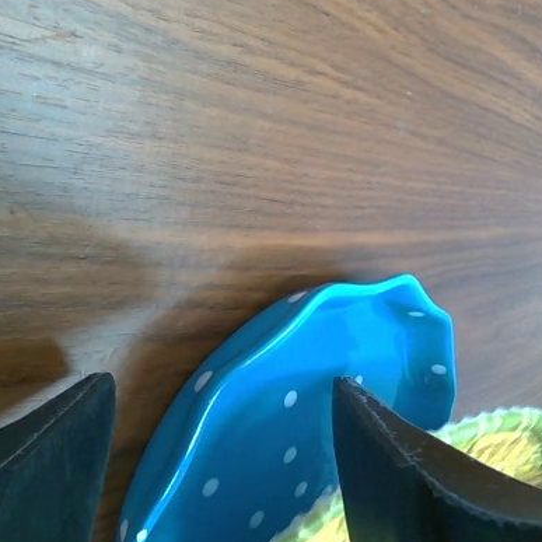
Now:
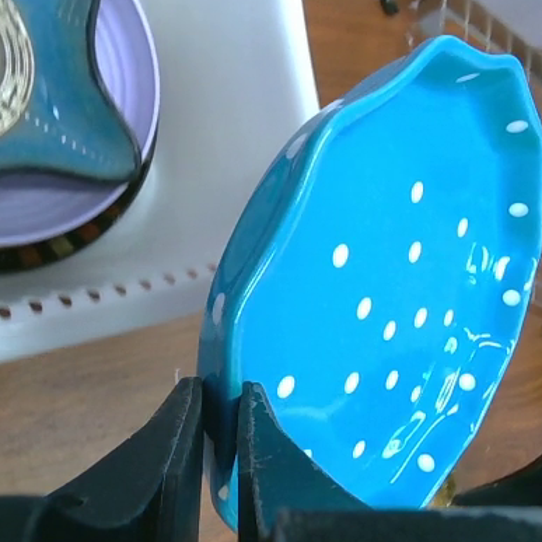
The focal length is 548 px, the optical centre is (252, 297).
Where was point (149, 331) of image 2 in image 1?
out of view
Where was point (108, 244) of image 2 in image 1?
out of view
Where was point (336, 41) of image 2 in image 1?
out of view
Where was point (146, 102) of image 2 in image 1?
out of view
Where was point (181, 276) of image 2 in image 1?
out of view
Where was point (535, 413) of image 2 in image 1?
out of view
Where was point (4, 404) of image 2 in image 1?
out of view
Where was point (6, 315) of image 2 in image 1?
out of view
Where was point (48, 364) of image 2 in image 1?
out of view
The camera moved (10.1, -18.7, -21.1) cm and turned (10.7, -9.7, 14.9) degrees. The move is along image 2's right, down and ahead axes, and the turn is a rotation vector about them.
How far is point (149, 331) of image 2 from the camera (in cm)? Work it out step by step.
Same point in image 1: out of view, so can't triangulate
Estimated depth ~ 39.6 cm
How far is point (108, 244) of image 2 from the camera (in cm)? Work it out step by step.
Same point in image 1: out of view, so can't triangulate
Estimated depth ~ 35.6 cm
